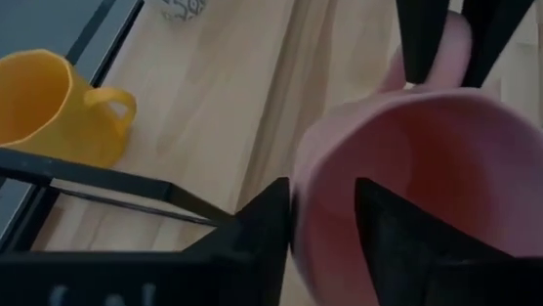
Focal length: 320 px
Pick the one farther from the gripper's fingertips: the handle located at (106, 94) or the pink mug located at (430, 138)?
A: the pink mug
B: the handle
B
Would you say the orange mug located at (48, 133) sits to the left of the claw?
A: Yes
B: No
A
Hey, if I nudge the gripper 10 inches forward, are the fingertips going to end up short of the orange mug located at (48, 133)?
A: No
B: Yes
A
